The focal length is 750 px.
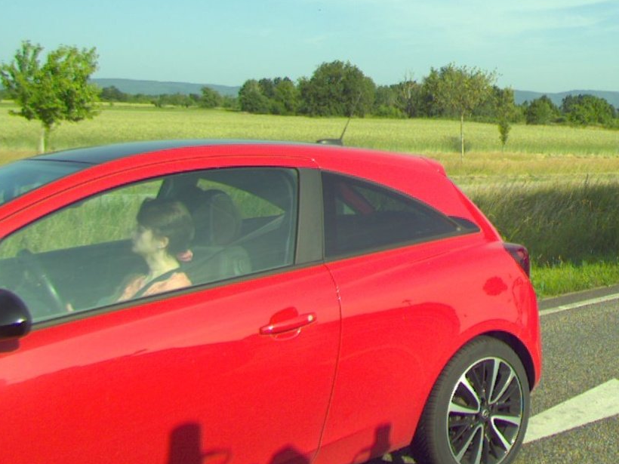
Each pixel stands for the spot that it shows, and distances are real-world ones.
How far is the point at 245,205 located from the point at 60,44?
999 inches

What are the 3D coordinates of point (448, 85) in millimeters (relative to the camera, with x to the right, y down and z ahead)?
(6158, -6238, 32541)

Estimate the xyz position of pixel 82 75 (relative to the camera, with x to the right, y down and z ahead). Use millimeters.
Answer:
(-7366, -5087, 26349)

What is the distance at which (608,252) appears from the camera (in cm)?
1001

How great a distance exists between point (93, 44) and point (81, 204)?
2570 centimetres

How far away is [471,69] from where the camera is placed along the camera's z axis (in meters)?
30.8

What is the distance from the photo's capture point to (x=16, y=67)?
26.7m

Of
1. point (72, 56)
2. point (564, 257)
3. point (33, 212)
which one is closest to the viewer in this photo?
point (33, 212)

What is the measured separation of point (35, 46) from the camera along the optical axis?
27.0 meters

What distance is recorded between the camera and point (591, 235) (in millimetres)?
10774

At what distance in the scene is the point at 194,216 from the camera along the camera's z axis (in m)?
2.99

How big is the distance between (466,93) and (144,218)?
1184 inches

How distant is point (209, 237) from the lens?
4050 mm

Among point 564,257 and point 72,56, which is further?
point 72,56

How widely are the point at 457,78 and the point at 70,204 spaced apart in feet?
101

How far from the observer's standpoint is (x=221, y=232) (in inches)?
162

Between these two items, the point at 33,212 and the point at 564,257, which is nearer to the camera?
the point at 33,212

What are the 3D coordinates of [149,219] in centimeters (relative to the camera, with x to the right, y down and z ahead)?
(-57, -5, 291)

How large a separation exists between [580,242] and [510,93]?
39077mm

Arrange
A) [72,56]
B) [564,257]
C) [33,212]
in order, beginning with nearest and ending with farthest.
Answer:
1. [33,212]
2. [564,257]
3. [72,56]

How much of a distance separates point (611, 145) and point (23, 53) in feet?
146

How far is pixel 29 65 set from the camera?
26.5 meters

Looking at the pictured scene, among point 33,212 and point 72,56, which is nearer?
point 33,212
